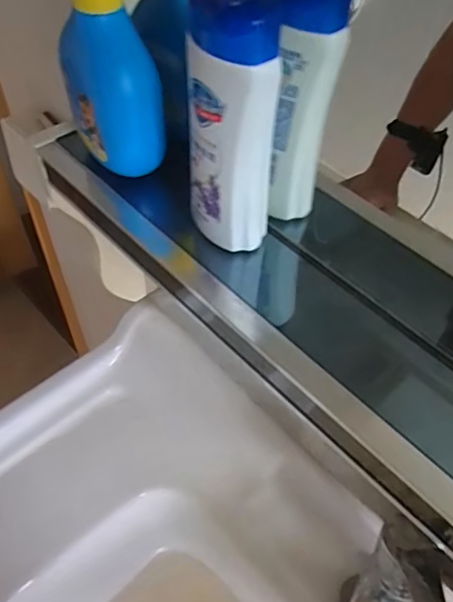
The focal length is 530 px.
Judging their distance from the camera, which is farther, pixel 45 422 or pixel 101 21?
pixel 45 422

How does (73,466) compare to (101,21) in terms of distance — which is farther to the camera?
(73,466)

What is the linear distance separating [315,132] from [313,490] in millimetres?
355

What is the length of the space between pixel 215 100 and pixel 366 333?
1.34 m

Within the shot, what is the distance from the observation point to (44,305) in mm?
1703

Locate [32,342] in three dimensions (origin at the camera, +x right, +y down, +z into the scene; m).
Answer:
(-0.621, 0.133, 1.728)

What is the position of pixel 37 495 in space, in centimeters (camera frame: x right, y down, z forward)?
(-20.8, 21.5, 59.8)

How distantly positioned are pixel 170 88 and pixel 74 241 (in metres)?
1.21

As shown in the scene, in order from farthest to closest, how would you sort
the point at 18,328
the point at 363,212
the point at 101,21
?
the point at 18,328, the point at 363,212, the point at 101,21

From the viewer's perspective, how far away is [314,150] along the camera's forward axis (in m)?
0.35

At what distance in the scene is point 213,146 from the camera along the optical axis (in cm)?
30.1

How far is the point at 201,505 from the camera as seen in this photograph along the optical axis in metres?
0.58

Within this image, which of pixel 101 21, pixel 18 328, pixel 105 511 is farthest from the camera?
pixel 18 328

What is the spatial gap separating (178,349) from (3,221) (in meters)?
1.14

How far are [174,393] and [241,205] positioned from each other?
0.37 meters

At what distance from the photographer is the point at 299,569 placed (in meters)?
0.57

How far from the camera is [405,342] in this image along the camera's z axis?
4.886 ft

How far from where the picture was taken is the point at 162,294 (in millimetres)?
658

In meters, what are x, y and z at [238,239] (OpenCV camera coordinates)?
(0.008, -0.041, 0.353)

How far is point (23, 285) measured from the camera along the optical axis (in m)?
1.69

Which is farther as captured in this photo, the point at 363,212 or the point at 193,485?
the point at 193,485

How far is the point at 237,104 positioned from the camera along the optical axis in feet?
0.90

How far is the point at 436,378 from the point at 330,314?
347 mm
